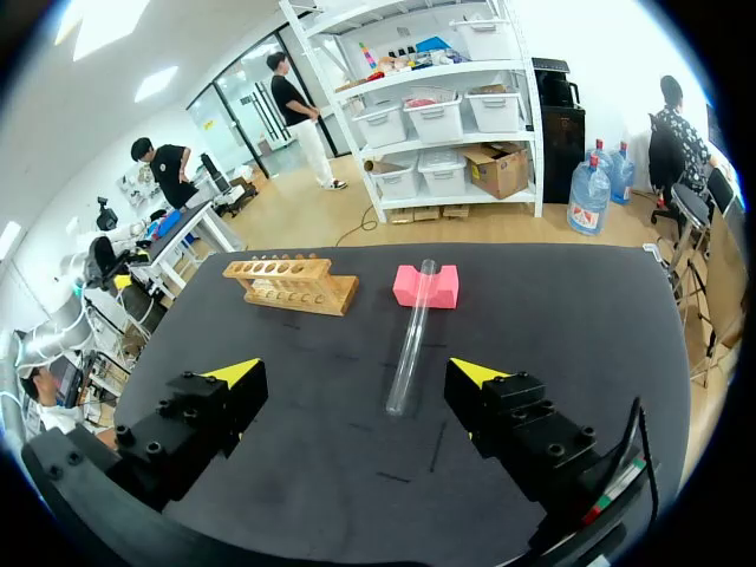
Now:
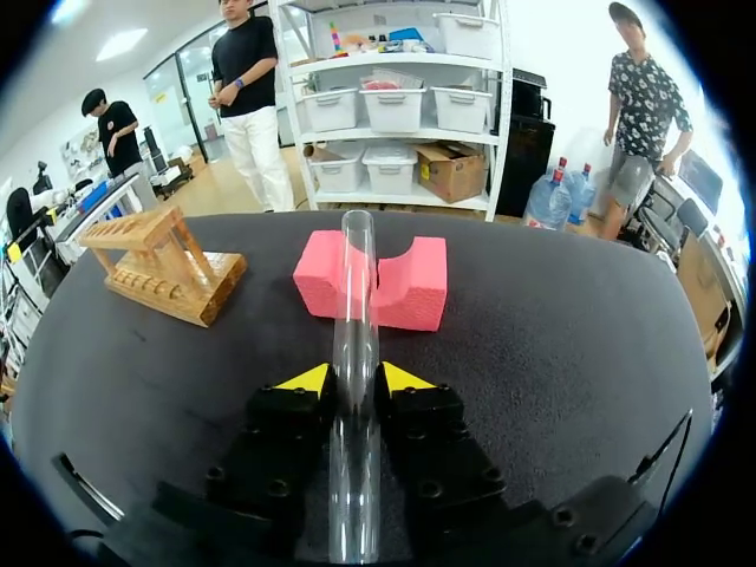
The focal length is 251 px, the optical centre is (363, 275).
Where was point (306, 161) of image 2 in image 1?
[367, 174]
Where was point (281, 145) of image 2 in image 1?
[338, 155]
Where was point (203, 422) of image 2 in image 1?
[348, 359]
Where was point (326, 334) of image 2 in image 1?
[406, 312]
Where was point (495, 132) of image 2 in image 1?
[530, 128]
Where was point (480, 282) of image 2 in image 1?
[481, 283]
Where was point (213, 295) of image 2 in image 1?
[345, 299]
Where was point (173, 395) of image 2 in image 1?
[327, 351]
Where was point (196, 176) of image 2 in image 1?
[260, 192]
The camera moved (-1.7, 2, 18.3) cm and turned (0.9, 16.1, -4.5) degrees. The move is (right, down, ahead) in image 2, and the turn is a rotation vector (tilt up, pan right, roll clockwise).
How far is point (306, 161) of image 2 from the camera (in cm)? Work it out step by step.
Match in image 1: (367, 174)
Lens distortion: too large to triangulate
Depth by eye ≈ 136.1 cm
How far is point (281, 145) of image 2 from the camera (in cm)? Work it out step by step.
Match in image 1: (338, 155)
Lens distortion: too large to triangulate
Depth by eye ≈ 316.5 cm
